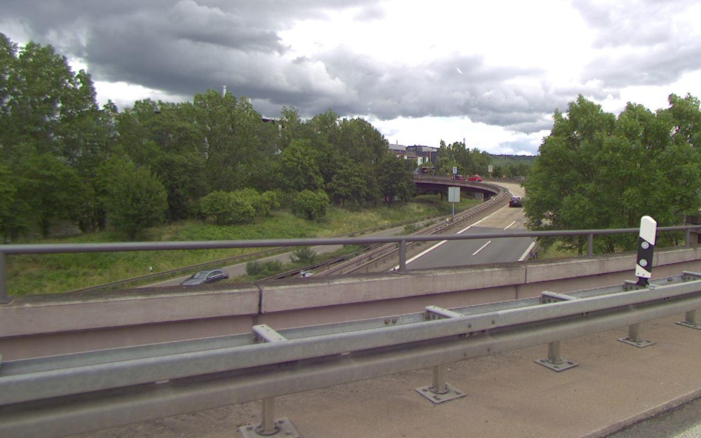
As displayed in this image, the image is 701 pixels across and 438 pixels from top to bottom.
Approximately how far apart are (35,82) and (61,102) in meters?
3.57

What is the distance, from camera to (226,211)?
6937cm

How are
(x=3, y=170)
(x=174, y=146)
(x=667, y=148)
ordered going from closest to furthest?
(x=667, y=148) → (x=3, y=170) → (x=174, y=146)

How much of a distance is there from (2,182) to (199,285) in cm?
2412

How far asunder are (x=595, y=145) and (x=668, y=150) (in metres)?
2.38

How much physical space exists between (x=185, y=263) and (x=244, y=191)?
32021 mm

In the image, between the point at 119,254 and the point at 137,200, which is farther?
the point at 137,200

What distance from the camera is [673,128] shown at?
16.7m

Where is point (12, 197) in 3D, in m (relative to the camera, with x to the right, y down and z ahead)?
(-34.26, -2.14, 52.18)

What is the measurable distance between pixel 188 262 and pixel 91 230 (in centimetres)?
1771

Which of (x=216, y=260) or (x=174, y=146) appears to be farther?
(x=174, y=146)

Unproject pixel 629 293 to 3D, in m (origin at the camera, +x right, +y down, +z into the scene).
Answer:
(2.53, 0.64, 4.29)

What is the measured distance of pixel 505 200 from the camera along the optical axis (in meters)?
68.5

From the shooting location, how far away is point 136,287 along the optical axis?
40675mm

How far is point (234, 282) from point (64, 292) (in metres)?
12.5

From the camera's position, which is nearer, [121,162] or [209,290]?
[209,290]

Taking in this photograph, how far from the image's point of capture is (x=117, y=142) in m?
64.7

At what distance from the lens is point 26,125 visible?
5899cm

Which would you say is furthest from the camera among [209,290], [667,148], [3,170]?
[3,170]

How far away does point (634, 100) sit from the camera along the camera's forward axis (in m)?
18.5

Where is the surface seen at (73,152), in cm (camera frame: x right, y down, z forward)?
(-3548, -838, 6520)

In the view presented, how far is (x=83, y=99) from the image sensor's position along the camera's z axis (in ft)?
197

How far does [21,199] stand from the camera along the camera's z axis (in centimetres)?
4853
